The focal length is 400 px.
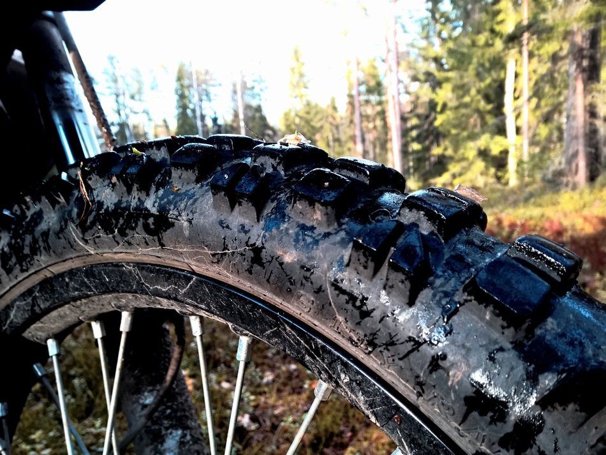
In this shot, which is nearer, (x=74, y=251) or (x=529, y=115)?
(x=74, y=251)

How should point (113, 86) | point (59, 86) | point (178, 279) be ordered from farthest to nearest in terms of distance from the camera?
point (113, 86)
point (59, 86)
point (178, 279)

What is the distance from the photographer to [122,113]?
3278cm

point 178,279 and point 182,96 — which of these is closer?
point 178,279

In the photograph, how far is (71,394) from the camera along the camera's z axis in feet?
9.06

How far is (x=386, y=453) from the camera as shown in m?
2.18

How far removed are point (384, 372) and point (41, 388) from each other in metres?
3.10

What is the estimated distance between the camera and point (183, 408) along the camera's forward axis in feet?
4.78

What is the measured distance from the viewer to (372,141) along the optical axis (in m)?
29.8

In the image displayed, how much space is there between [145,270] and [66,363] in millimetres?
2905

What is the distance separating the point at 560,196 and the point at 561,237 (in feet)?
10.3

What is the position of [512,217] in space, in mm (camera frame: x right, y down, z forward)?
(3866, -177, 7395)

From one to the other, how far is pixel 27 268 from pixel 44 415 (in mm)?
2168

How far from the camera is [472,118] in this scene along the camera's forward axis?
16047mm

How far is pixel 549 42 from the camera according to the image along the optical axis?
9.45 m

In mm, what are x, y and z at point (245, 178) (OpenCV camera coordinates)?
(-105, -90, 731)

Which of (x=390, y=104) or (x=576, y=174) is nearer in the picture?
(x=576, y=174)

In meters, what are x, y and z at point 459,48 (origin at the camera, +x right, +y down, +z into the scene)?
(5.20, -5.93, 13.30)

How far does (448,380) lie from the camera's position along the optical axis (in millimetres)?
524

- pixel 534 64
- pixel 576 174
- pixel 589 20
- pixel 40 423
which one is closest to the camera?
pixel 40 423

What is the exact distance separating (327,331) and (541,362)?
0.96ft

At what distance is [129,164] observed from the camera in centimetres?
86

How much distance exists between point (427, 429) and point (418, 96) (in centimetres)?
2086
